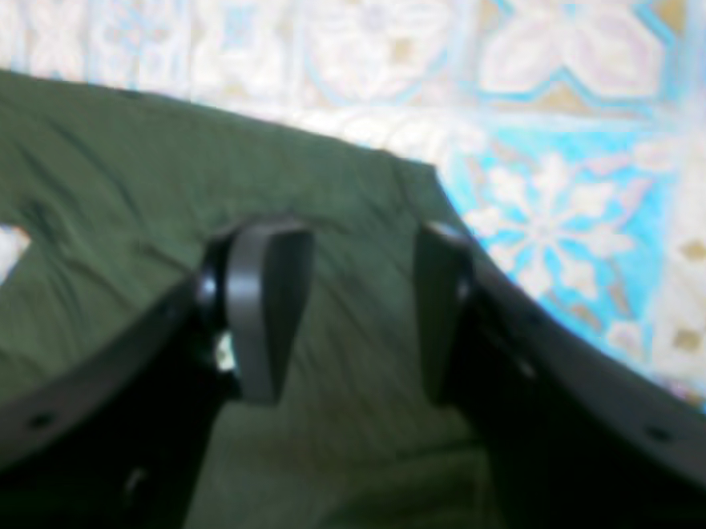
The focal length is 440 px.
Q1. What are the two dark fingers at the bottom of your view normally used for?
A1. They are used for gripping and picking up objects.

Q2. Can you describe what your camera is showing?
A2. A dark green, wrinkled cloth lies over a surface with a colourful tile-like pattern, with my two dark gripper fingers in the foreground.

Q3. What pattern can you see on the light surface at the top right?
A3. It has a tile-like pattern of floral and star shapes in white, blue and tan.

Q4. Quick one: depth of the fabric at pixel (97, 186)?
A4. 26.5cm

